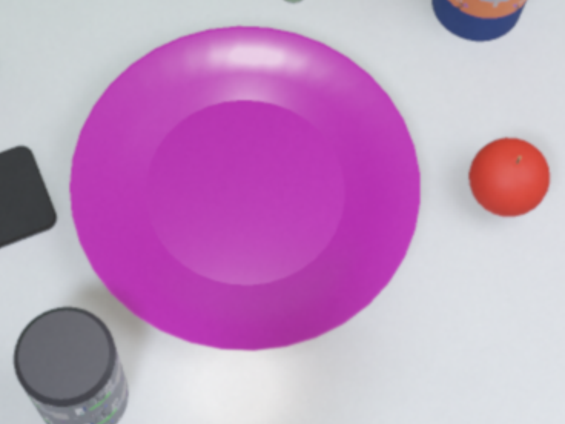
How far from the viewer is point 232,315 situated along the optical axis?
3.075 ft

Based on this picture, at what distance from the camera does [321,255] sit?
0.965 meters

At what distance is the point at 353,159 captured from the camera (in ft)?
3.256

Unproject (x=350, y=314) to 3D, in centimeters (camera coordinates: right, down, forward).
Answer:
(5.0, 7.5, 93.0)

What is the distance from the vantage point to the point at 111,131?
0.983 metres

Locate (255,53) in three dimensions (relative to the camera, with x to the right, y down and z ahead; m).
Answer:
(-0.022, -0.128, 1.012)

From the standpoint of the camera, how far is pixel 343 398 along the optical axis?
36.68 inches

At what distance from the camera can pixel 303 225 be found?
975 mm

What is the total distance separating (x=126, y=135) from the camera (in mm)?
987

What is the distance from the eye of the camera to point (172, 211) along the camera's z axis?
0.974 metres

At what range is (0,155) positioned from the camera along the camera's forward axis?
38.61 inches
